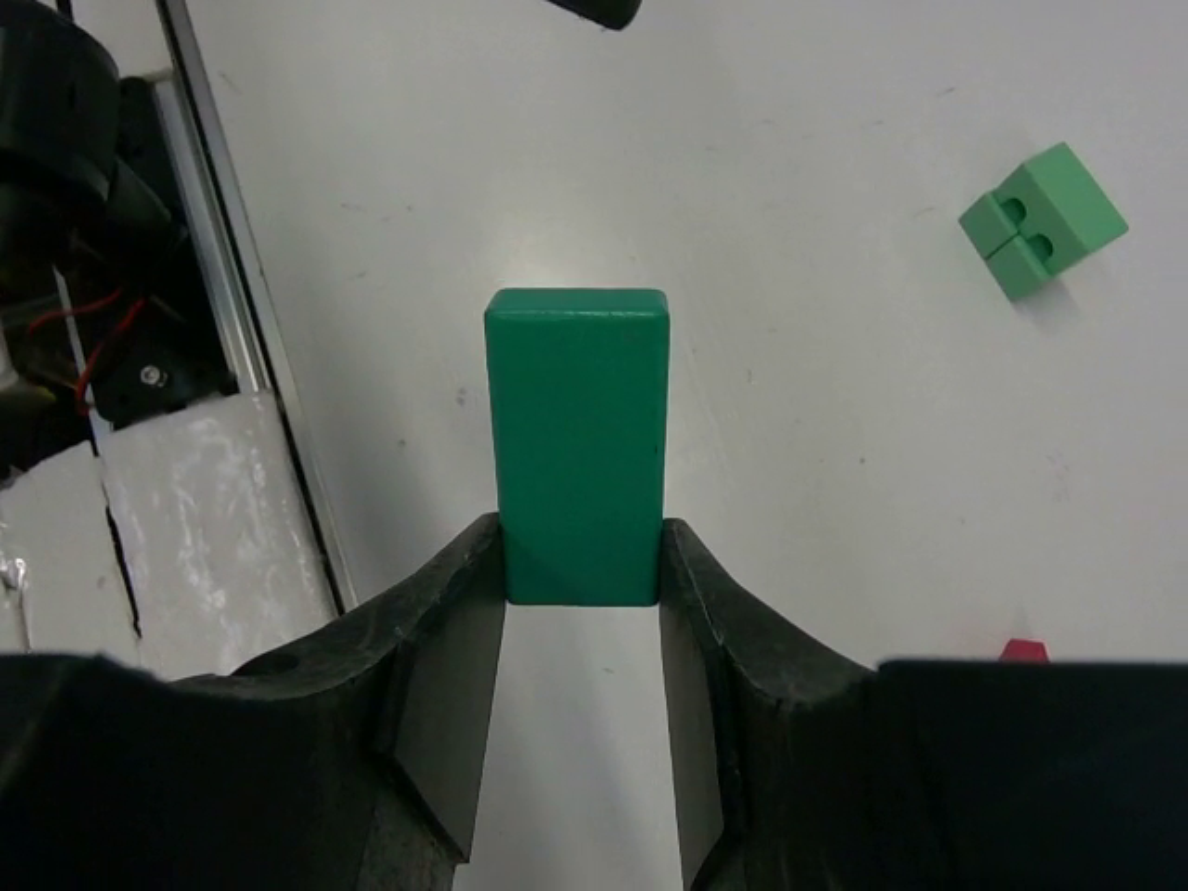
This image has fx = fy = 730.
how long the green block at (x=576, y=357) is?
About 2.3 in.
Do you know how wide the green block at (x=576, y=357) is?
About 1.1 in.
